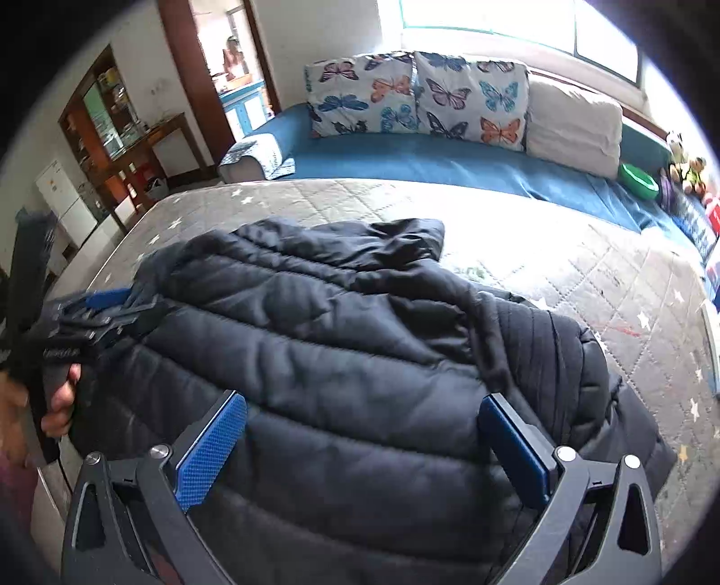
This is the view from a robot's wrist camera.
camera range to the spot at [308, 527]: 3.0 inches
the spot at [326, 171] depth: 35.7 inches
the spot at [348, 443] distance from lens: 3.7 inches
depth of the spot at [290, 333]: 5.1 inches
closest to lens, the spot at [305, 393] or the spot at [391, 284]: the spot at [305, 393]
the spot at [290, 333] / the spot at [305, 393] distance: 1.3 inches
